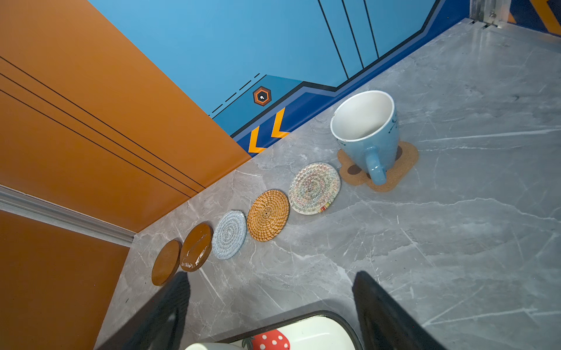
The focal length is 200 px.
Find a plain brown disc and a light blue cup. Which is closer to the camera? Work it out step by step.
Plain brown disc: at (166, 263), depth ≈ 52.4 cm
Light blue cup: at (365, 128), depth ≈ 30.4 cm
Comparison: 30.4 < 52.4
Closer to the camera: light blue cup
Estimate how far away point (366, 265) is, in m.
0.270
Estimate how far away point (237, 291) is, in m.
0.367
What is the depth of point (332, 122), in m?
0.288
